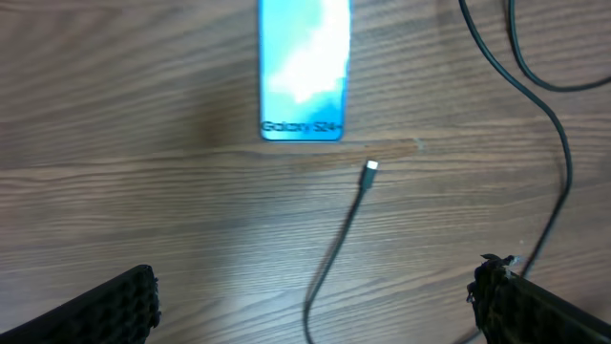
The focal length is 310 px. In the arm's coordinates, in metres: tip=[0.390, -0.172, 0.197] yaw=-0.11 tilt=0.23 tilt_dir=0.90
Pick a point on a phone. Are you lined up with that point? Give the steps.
Phone: pixel (304, 25)
Going straight down, the gripper lands at: (278, 151)
Gap right in the image: about 0.022 m
Gap up in the image: about 0.108 m
Image right, in the arm's axes = (cos(yaw), sin(yaw)) = (cos(-0.11), sin(-0.11)) = (0.994, -0.110)
Image up, in the arm's axes = (-sin(yaw), cos(yaw)) = (0.110, 0.994)
Move = gap right * image right + gap up * image up = 0.022 * (0.994, -0.110) + 0.108 * (0.110, 0.994) = (0.034, 0.105) m
New position = tip + move = (0.390, -0.172) + (0.034, 0.105) = (0.424, -0.067) m
Distance to move = sqrt(0.034^2 + 0.105^2) = 0.110 m
Lined up (within 0.02 m)? 0.110 >= 0.02, so no
